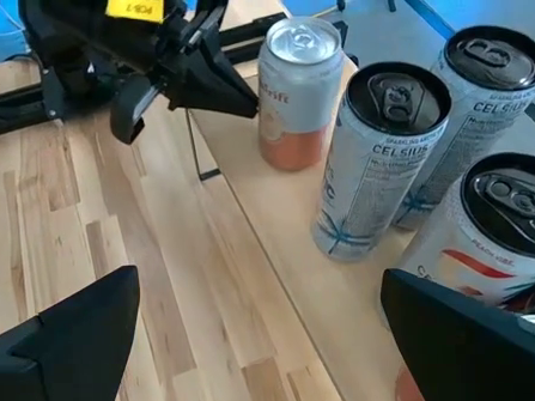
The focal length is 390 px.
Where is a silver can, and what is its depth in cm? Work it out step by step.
Location: (395, 103)
Endpoints: (331, 145), (413, 176)
Size in the image = √((413 - 331)² + (176 - 145)²) = 88 px
Physical size ≈ 4.9 cm
Distance = focal length × physical size / size in the image = 390 × 4.9 / 88 = 21.7 cm
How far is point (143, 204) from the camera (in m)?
0.544
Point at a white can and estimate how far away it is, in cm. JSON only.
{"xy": [509, 228], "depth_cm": 16.5}
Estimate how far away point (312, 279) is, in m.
0.318
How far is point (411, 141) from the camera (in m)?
0.195
